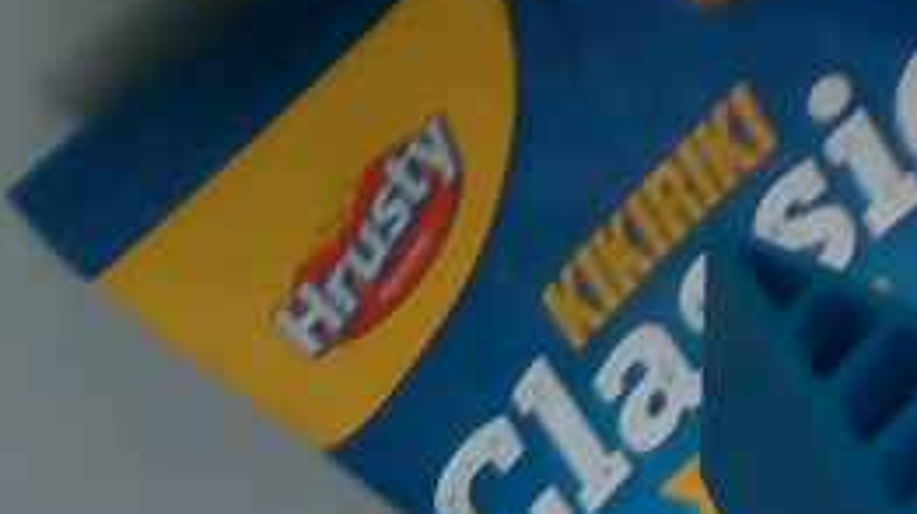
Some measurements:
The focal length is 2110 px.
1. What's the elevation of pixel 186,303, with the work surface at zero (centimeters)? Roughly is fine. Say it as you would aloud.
Three centimetres.
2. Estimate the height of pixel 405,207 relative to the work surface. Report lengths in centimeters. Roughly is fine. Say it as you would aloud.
Three centimetres.
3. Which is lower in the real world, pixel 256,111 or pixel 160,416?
Pixel 160,416.
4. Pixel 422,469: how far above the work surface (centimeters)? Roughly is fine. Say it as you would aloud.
Three centimetres.
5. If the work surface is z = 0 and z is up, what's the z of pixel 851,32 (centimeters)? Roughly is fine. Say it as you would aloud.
Four centimetres.
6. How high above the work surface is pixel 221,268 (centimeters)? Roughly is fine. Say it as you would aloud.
Three centimetres.
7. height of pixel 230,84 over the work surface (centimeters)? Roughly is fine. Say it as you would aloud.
Three centimetres.
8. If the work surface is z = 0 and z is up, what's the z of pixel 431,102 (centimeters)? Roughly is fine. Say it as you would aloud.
Three centimetres.
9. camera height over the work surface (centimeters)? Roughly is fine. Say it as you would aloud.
Thirty-six centimetres.
